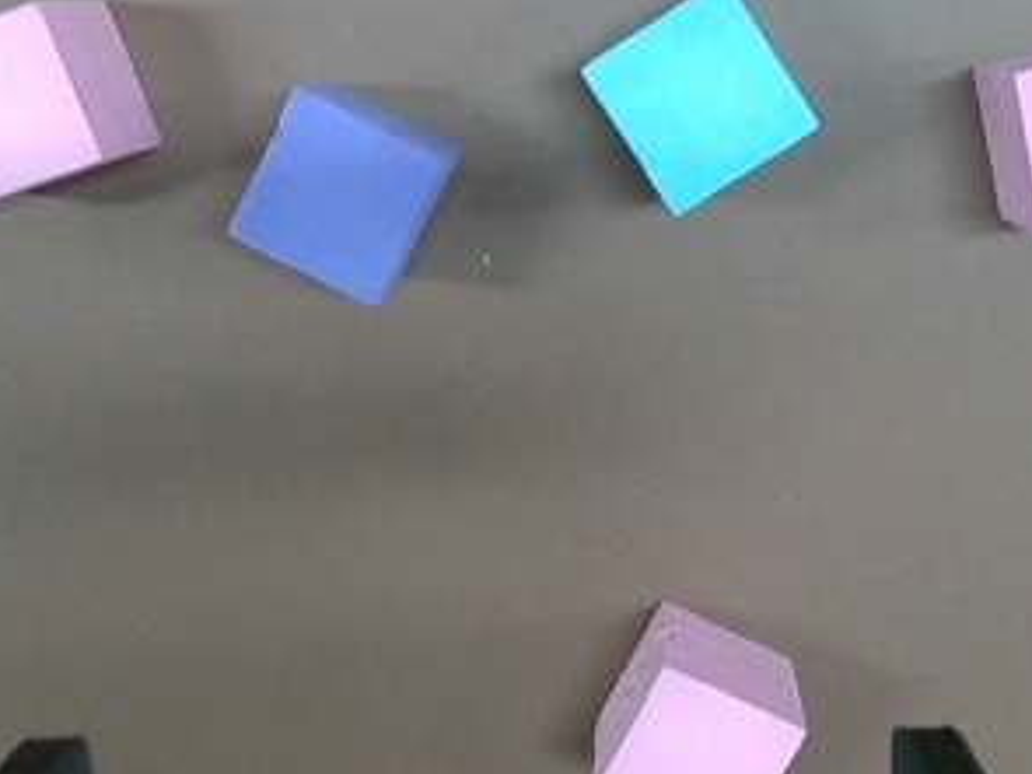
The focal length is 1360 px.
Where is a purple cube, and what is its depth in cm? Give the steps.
Pixel: (341, 197)
Opposite edges: (301, 274), (383, 111)
Apparent span = √((383 − 301)² + (274 − 111)²) = 182 px
Real span ≈ 6.4 cm
Depth = focal length × real span / apparent span = 1360 × 6.4 / 182 = 47.8 cm
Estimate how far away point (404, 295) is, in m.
0.537
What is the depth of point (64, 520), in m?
0.561
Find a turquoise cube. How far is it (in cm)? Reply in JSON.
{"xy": [701, 92], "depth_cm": 45.9}
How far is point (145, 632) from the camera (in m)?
0.568
